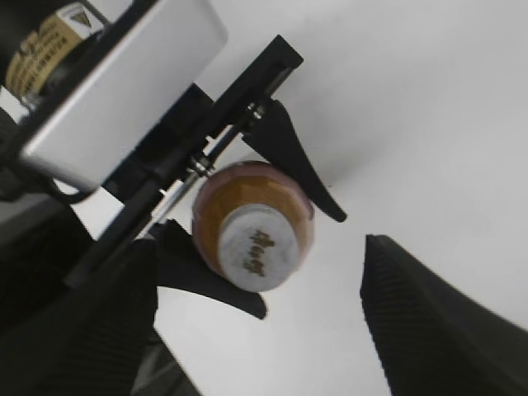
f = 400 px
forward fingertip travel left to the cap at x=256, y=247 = 22 mm.
